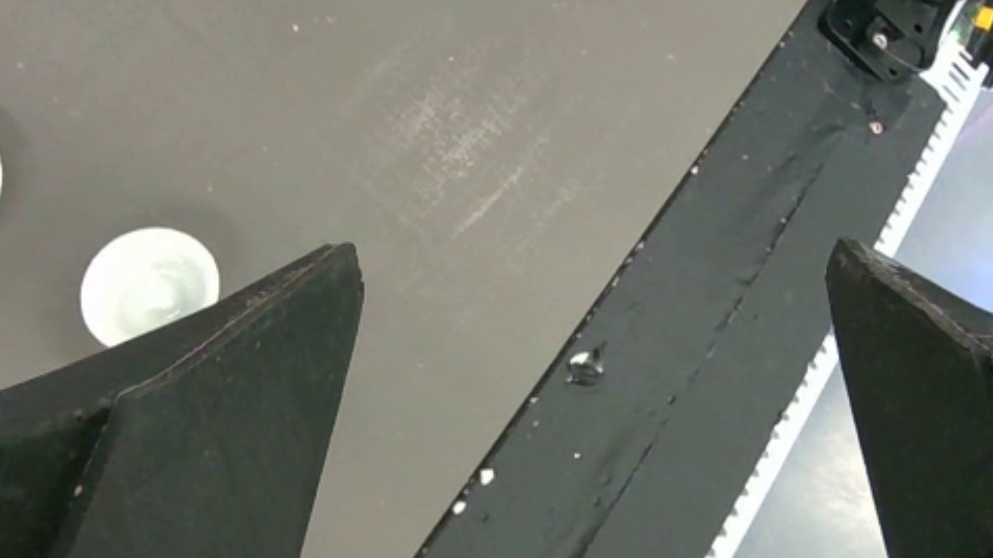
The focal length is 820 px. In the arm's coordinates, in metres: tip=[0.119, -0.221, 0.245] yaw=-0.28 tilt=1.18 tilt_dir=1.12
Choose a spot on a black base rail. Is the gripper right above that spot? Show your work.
Black base rail: at (742, 284)
Where the gripper would land: (396, 339)
Error right in the picture ≈ 0.178 m
Error up in the picture ≈ 0.033 m
Picture right, in the arm's axes = (cos(yaw), sin(yaw)) = (cos(-0.28), sin(-0.28)) = (0.961, -0.276)
Picture up, in the arm's axes = (-sin(yaw), cos(yaw)) = (0.276, 0.961)
Move = error right × picture right + error up × picture up = 0.178 × (0.961, -0.276) + 0.033 × (0.276, 0.961) = (0.180, -0.017) m
Goal = tip + move = (0.119, -0.221) + (0.180, -0.017) = (0.299, -0.238) m
Distance to move = √(0.180² + (-0.017)²) = 0.181 m
Lined up (within 0.02 m)? 0.181 ≥ 0.02, so no
